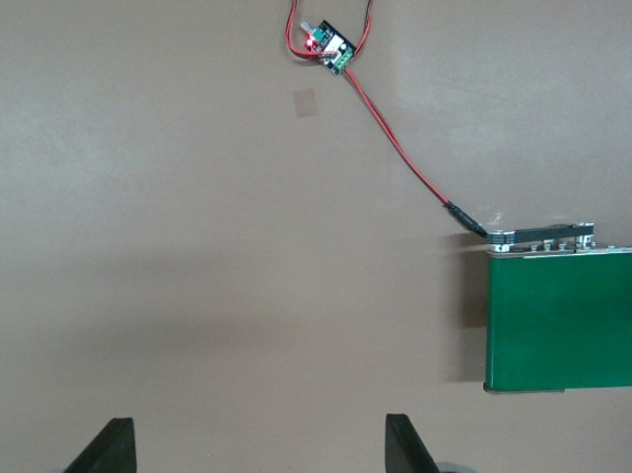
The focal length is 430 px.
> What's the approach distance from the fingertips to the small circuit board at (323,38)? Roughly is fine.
33 cm.
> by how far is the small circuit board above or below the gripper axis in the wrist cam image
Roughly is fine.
28 cm up.
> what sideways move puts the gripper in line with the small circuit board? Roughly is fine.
5 cm to the right.
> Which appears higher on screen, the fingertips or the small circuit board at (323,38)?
The small circuit board at (323,38).
